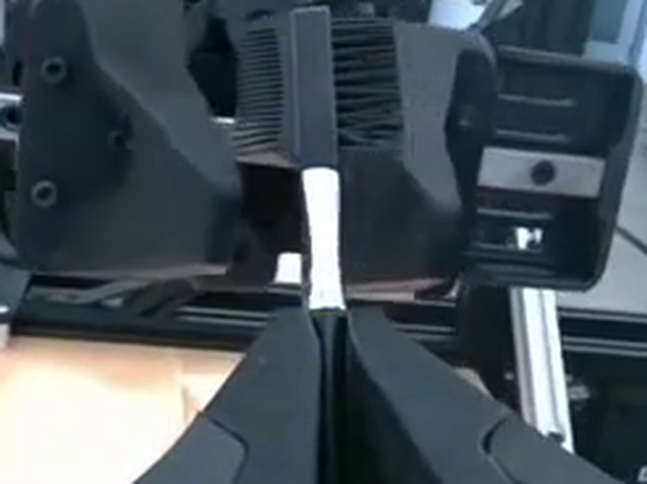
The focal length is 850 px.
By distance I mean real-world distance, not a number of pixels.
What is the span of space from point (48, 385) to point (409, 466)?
43.7 cm

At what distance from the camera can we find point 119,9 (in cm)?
16.4

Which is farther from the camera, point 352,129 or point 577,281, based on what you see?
point 577,281

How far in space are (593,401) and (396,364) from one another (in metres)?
0.539

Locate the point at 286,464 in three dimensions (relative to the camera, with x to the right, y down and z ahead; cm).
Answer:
(-0.3, 1.8, 6.8)

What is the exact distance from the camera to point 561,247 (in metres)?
0.211

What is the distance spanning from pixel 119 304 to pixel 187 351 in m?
0.053

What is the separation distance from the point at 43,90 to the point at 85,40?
0.013 metres

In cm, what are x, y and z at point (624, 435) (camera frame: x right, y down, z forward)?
(20.4, 13.2, 60.2)

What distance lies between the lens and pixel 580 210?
0.209m

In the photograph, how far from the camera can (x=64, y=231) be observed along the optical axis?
0.533ft

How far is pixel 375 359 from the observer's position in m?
0.090

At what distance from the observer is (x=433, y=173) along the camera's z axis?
0.154 m

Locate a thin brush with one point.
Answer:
[323,228]

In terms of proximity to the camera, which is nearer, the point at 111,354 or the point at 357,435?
the point at 357,435

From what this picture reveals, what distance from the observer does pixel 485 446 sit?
7.1 centimetres

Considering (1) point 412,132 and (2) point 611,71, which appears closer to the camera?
(1) point 412,132

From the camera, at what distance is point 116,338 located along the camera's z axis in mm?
532
